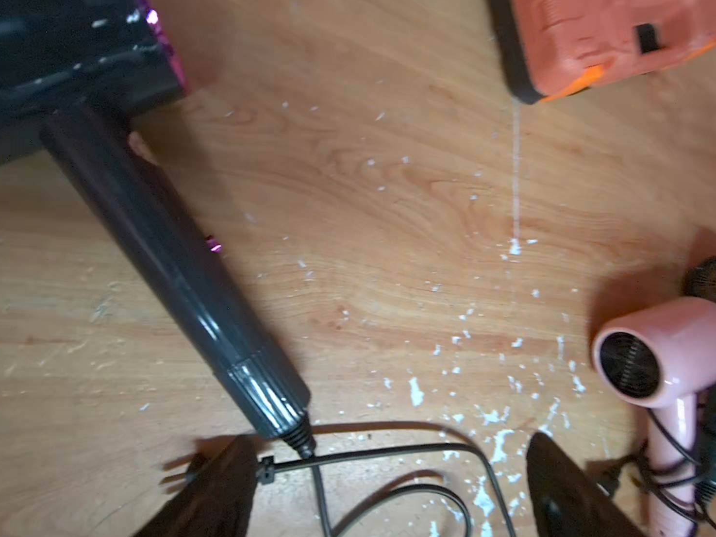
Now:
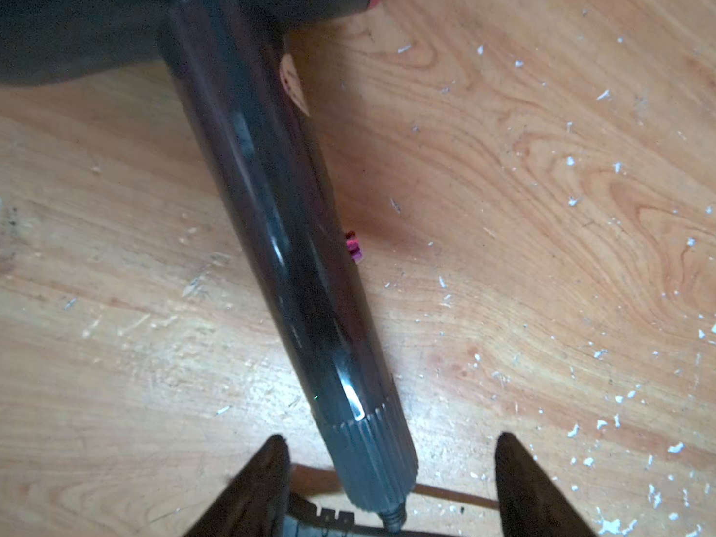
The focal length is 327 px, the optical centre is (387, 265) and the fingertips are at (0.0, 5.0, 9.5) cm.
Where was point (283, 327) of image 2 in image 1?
[178, 321]
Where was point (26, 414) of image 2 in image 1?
out of view
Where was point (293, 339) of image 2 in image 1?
[185, 325]
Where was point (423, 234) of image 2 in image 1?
[278, 233]
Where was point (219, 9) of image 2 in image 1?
[81, 113]
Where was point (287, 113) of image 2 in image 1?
[139, 165]
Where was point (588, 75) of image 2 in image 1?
[365, 106]
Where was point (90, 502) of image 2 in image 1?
[33, 524]
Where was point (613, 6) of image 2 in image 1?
[368, 63]
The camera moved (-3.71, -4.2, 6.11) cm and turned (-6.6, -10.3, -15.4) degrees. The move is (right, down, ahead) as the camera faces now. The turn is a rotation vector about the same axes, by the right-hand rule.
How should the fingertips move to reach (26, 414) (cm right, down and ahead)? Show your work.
Same point in image 1: out of view, so can't triangulate
Estimated depth ~ 12.6 cm
Right of the camera ~ -14.0 cm
Down from the camera ~ 5.4 cm
Offset = (right, down, depth) - fingertips = (-14.0, 5.4, 12.6) - (0.0, 5.0, 9.5) = (-14.0, 0.4, 3.1) cm
Between the fingers? no
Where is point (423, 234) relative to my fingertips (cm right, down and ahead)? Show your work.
Same point in image 1: (278, 233)
Lens distortion: small
Without the rotation = (278, 233) rotated by (6.6, 10.3, 15.4) degrees = (355, 177)
Disparity in x = 355 - 423 = -68 px
Pixels from centre = 355 - 387 = -32 px
Depth = (focal length * move right - pixels from centre * move ahead) / disparity = (327 * (-3.71) - (-32) * 6.11) / (-68) = (-1213.17 - (-195.52)) / (-68) = -1017.65 / (-68) = 15.0 cm
Right of the camera = (x - centre x) * depth / focal length = (423 - 387) * 15.0 / 327 = 1.7 cm
Down from the camera = (y - centre y) * depth / focal length = (234 - 265) * 15.0 / 327 = -1.4 cm
Offset = (right, down, depth) - fingertips = (1.7, -1.4, 15.0) - (0.0, 5.0, 9.5) = (1.7, -6.4, 5.5) cm
Between the fingers? no
